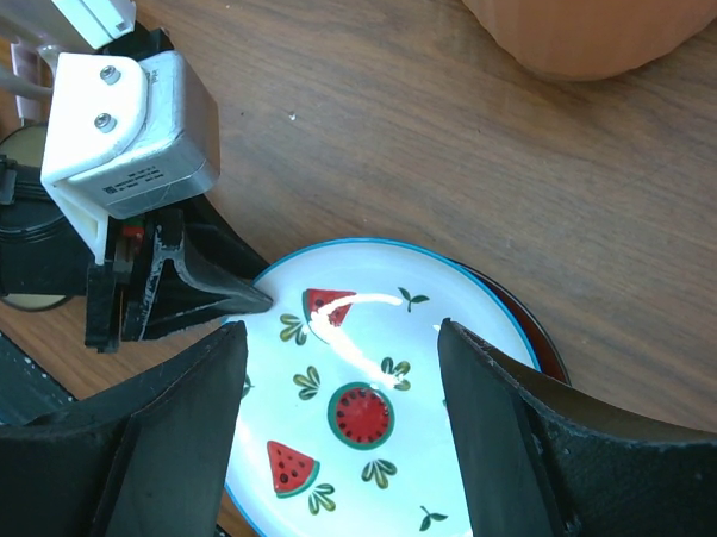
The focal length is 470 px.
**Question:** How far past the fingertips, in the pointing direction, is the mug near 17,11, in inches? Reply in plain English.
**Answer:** The approach depth from the fingertips to the mug near 17,11 is about 10.3 in.

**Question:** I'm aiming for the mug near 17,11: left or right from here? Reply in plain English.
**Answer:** Relative to the end effector, the mug near 17,11 falls on the left.

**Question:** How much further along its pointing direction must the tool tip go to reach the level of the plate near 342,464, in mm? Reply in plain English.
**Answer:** The approach depth from the fingertips to the plate near 342,464 is about 13 mm.

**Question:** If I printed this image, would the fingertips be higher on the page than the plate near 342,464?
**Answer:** Yes.

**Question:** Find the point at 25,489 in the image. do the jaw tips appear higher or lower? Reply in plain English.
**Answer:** The jaw tips are higher in the image.

